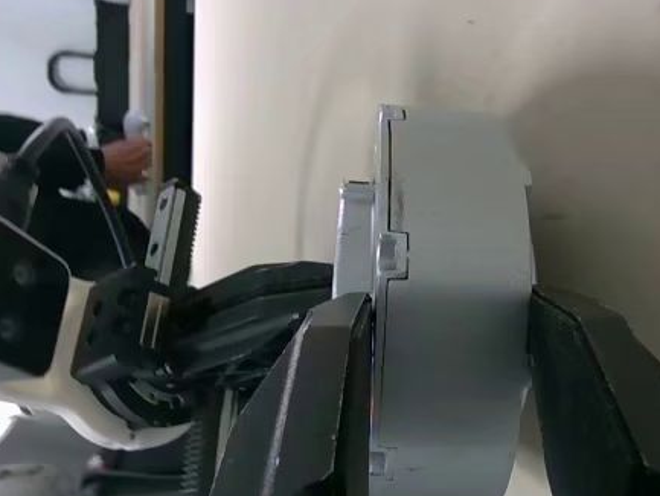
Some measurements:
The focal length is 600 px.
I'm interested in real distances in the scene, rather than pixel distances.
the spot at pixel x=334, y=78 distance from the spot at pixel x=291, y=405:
20.5 cm
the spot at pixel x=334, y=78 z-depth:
25.4 cm
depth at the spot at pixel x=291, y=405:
6.9 cm
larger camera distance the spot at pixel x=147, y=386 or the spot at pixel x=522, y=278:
The spot at pixel x=147, y=386
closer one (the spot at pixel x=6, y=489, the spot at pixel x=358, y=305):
The spot at pixel x=358, y=305
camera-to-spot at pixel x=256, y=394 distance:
7.4 cm
